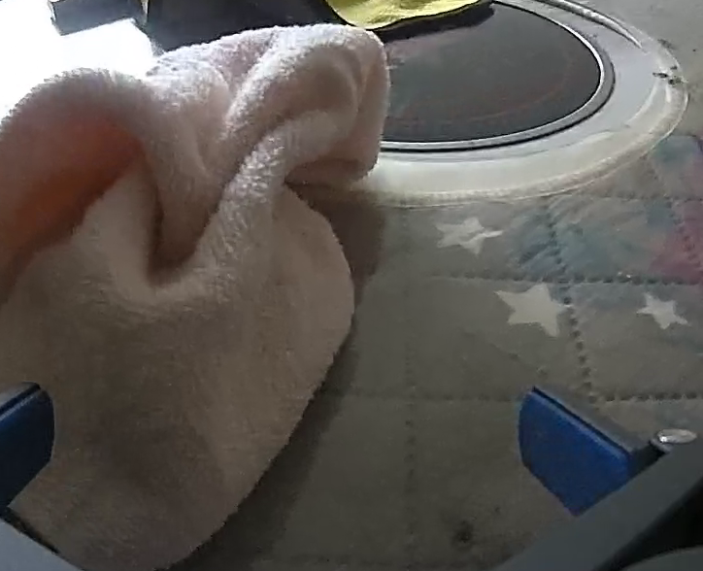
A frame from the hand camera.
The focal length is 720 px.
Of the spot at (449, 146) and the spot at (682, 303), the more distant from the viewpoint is the spot at (449, 146).
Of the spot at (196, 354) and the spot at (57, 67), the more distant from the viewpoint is the spot at (57, 67).
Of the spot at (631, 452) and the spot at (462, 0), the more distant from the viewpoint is the spot at (462, 0).
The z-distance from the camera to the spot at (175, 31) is 43.3 cm.
